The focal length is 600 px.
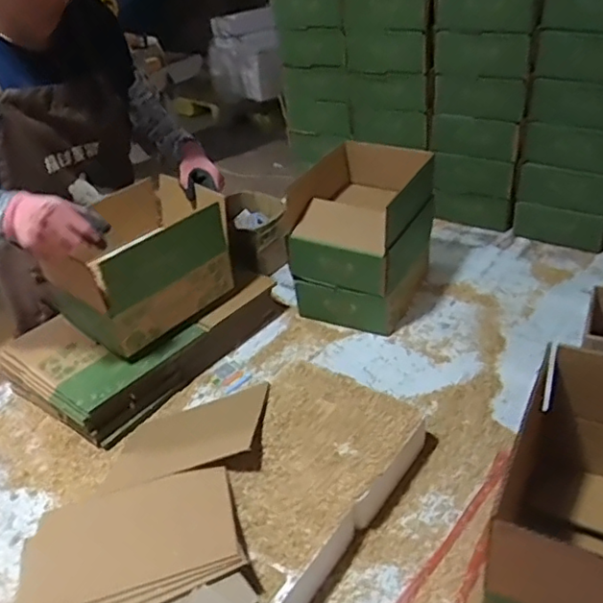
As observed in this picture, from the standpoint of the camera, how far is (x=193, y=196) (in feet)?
3.589

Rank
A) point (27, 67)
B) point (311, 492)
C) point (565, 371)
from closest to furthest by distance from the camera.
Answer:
point (565, 371) → point (311, 492) → point (27, 67)

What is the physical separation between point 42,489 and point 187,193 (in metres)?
0.552

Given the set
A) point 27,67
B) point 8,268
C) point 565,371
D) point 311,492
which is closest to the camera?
point 565,371

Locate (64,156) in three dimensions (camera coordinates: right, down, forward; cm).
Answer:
(-41.7, -25.5, 105.0)

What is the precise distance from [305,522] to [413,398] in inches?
12.66

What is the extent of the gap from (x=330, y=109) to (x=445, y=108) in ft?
1.068

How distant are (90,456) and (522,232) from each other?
99.0 centimetres

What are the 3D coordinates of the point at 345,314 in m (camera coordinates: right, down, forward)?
(0.083, 0.025, 1.129)

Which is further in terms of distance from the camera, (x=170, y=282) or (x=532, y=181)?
(x=532, y=181)

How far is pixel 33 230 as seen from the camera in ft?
2.642

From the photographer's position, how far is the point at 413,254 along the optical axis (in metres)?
1.215

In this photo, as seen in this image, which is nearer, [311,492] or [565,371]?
[565,371]

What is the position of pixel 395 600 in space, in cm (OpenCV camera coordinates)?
(11.1, 35.3, 70.4)

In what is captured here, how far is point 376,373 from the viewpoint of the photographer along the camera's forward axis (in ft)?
3.377

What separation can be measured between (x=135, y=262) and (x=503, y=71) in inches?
30.60

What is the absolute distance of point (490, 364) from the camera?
100.0 centimetres

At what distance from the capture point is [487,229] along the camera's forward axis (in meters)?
1.362

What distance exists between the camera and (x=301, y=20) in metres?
1.412

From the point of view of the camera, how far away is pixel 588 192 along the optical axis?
46.35 inches

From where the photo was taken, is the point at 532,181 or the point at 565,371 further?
the point at 532,181

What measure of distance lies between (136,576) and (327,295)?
0.611 meters

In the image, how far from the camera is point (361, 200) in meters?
1.275
